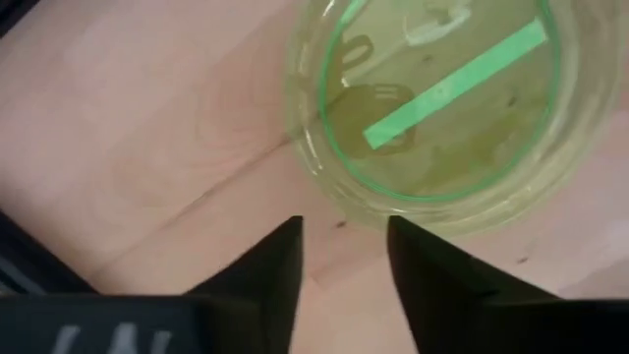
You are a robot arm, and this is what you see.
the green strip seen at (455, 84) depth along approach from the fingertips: 6.5 cm
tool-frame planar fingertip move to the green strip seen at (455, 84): 5.7 cm to the right; 4.7 cm up
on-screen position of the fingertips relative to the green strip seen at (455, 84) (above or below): below
